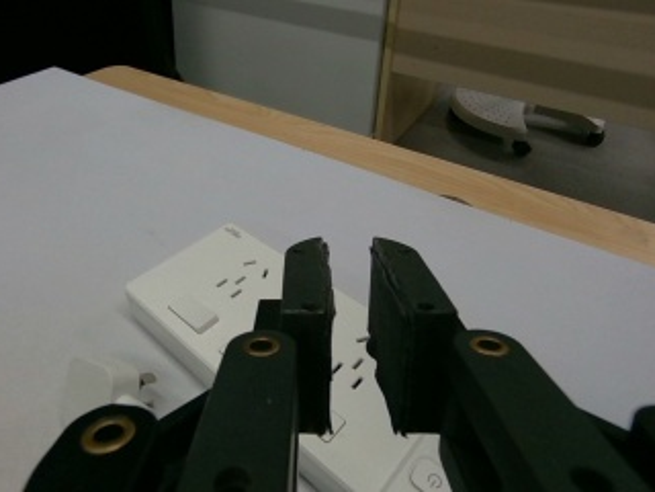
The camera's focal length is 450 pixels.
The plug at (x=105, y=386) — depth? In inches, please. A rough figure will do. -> ~8 in
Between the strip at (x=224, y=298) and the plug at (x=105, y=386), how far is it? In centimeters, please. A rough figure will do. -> ~8 cm
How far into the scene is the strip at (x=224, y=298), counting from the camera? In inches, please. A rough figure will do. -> ~10 in
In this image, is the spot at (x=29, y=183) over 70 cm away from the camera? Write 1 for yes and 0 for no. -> 0
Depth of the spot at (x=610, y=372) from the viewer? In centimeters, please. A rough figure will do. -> ~26 cm
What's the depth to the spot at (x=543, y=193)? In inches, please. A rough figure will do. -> ~17 in
